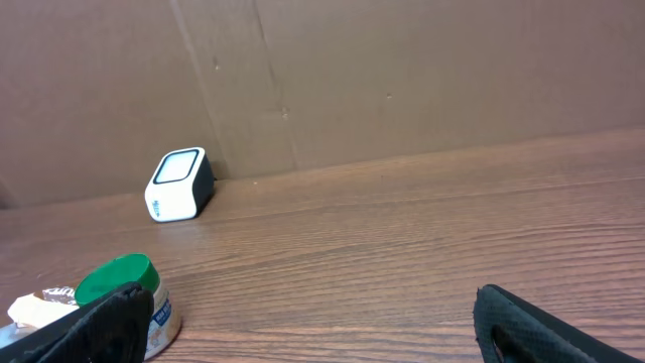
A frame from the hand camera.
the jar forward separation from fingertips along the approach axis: 0.17 m.
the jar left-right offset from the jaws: Left by 0.18 m.
